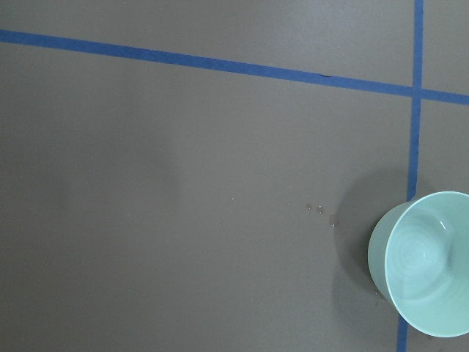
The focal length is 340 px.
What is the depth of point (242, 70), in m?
0.305
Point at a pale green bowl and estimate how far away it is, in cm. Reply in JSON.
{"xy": [419, 242], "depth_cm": 32.4}
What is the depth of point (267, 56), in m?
0.310
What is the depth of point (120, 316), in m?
0.282
